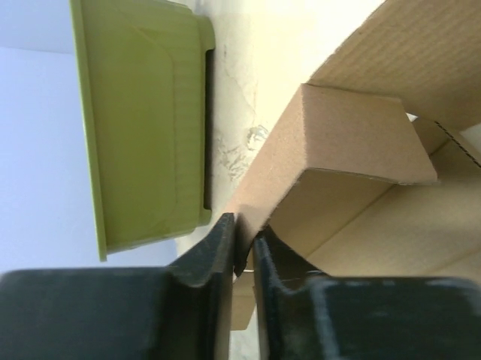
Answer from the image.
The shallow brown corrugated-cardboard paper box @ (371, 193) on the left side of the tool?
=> no
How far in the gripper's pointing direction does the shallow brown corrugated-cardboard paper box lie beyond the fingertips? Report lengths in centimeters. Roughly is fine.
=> 3 centimeters
